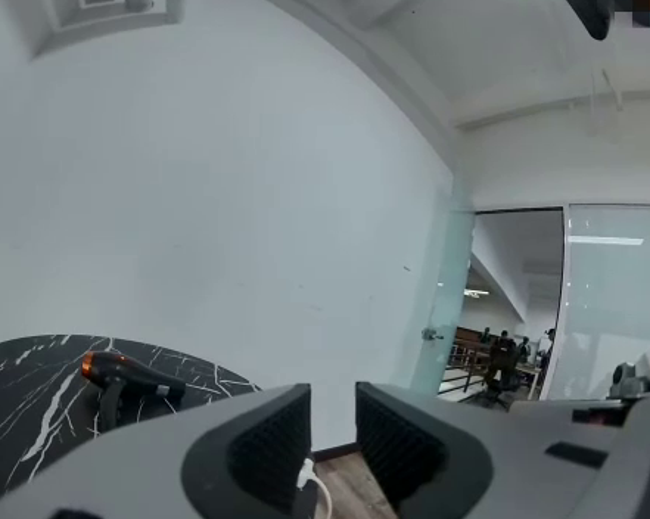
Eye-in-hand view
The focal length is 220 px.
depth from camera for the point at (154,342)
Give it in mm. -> About 635 mm
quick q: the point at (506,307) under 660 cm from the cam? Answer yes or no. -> Yes
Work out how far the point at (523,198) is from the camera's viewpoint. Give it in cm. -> About 150.9 cm
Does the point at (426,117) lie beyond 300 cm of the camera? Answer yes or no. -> No
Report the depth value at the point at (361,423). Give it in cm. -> About 9.7 cm
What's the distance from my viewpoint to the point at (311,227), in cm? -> About 101.1 cm
